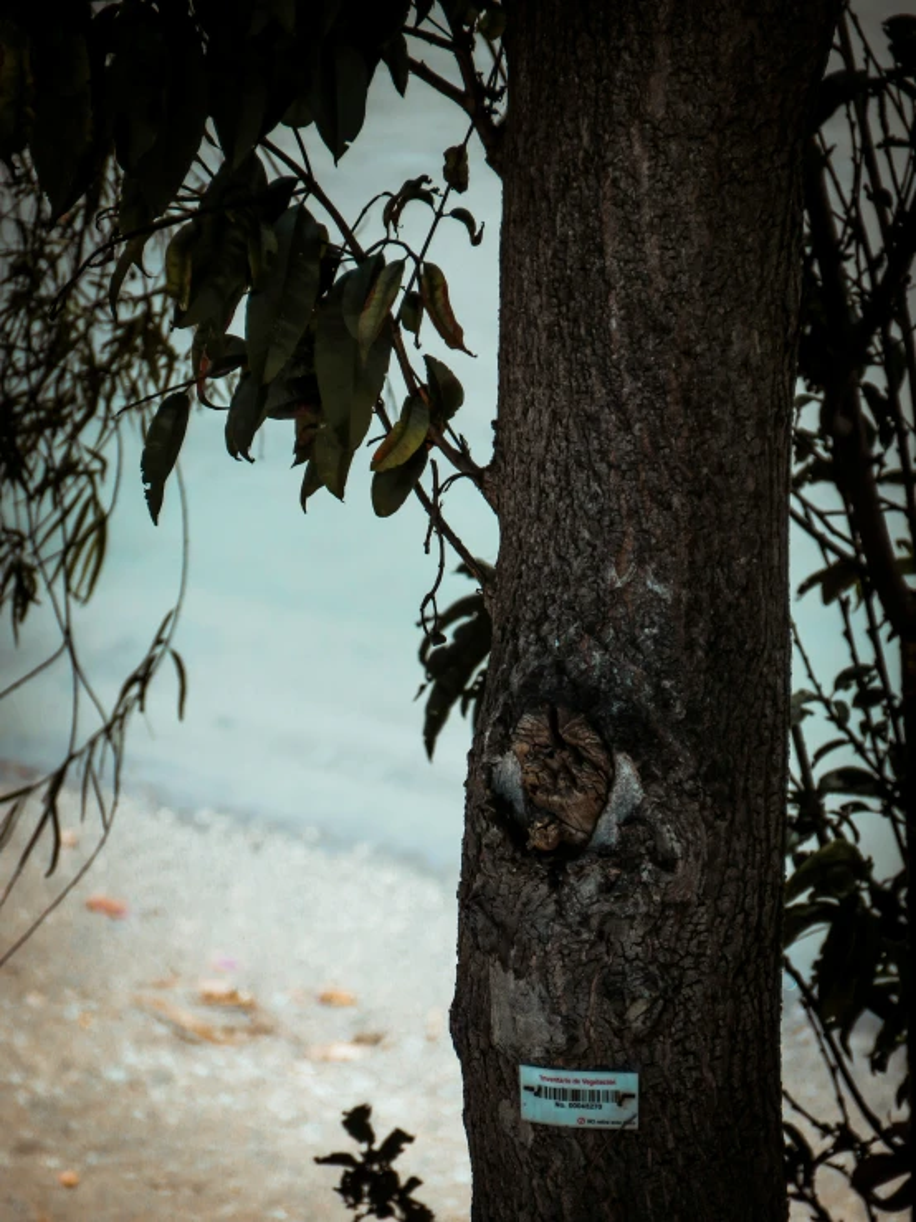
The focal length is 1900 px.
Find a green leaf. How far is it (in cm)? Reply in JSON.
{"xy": [285, 295], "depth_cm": 124.3}
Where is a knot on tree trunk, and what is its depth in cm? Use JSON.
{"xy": [561, 776], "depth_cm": 119.4}
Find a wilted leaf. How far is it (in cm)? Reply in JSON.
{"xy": [162, 448], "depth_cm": 131.5}
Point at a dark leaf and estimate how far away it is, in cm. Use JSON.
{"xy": [60, 111], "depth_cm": 121.4}
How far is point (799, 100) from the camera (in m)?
1.245
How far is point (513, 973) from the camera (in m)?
1.223
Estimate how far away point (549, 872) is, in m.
1.207
